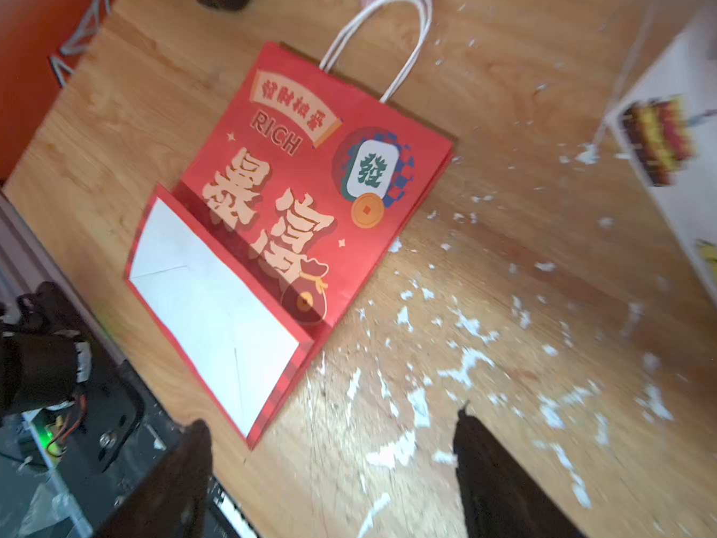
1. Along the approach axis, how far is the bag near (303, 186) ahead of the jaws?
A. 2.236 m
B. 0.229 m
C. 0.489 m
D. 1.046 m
B.
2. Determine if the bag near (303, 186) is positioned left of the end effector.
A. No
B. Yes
B.
